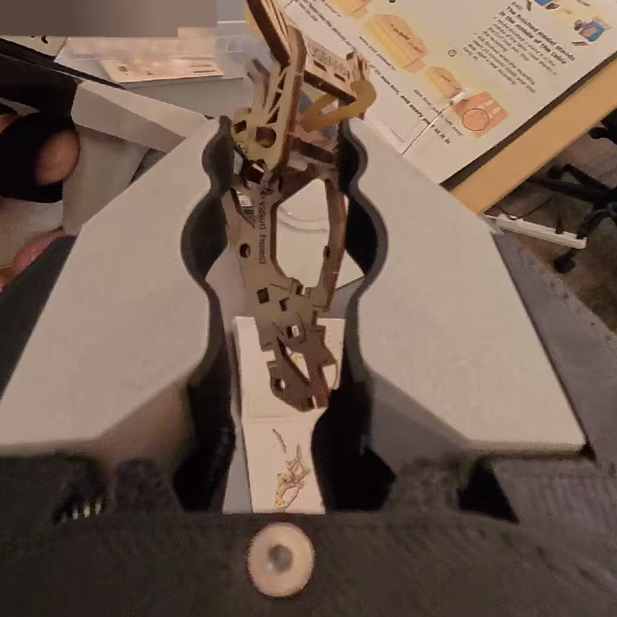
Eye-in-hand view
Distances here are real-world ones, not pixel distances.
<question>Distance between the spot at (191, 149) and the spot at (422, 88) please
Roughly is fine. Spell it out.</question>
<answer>Sixteen inches</answer>
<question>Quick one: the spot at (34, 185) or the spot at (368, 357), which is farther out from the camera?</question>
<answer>The spot at (34, 185)</answer>
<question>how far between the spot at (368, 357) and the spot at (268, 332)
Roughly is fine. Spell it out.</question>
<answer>Four inches</answer>
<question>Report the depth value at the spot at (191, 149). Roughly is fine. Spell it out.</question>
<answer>Four inches</answer>
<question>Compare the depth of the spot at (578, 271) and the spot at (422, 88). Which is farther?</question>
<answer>The spot at (578, 271)</answer>
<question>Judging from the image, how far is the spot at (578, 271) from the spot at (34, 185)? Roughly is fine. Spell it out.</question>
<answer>Eighty-five inches</answer>
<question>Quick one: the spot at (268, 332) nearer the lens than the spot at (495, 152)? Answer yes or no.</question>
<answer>Yes</answer>
